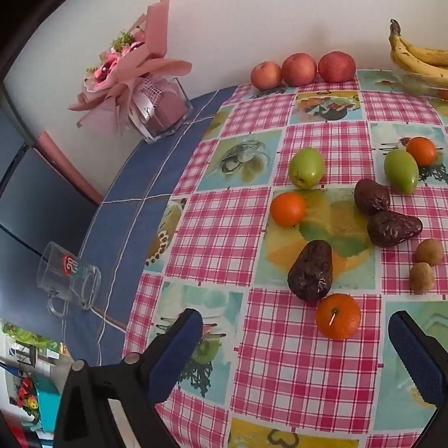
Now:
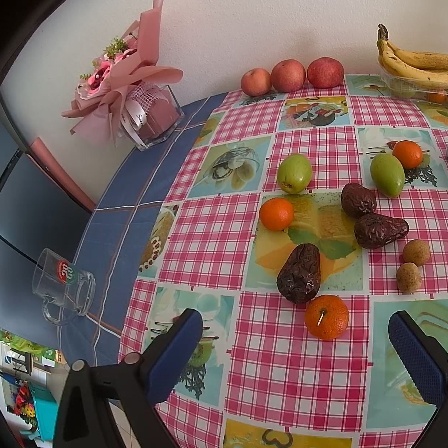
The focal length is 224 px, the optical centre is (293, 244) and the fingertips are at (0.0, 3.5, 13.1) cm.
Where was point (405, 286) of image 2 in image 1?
[419, 286]
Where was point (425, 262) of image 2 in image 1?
[438, 262]
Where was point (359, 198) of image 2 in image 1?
[373, 195]
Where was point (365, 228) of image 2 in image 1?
[379, 225]
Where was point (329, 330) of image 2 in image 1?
[340, 330]
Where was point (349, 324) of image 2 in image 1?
[360, 324]
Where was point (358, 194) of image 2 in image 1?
[372, 190]
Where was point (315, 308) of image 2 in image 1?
[326, 307]
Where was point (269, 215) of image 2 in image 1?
[279, 210]
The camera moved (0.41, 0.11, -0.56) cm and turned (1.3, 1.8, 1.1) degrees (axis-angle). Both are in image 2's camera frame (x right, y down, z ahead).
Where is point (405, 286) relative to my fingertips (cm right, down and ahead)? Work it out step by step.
Match in image 1: (419, 286)
Lens distortion: too large to triangulate
Estimated depth ≈ 17.2 cm
Right of the camera ≈ 9.6 cm
Down from the camera ≈ 3.5 cm
Offset = (right, down, depth) − fingertips = (9.6, 3.5, 17.2) − (0.0, 3.5, 13.1) = (9.6, 0.0, 4.1) cm
Between the fingers? no
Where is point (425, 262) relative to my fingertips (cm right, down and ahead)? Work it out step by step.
Match in image 1: (438, 262)
Lens distortion: too large to triangulate
Estimated depth ≈ 18.0 cm
Right of the camera ≈ 12.1 cm
Down from the camera ≈ 1.6 cm
Offset = (right, down, depth) − fingertips = (12.1, 1.6, 18.0) − (0.0, 3.5, 13.1) = (12.1, -1.9, 4.9) cm
Between the fingers? no
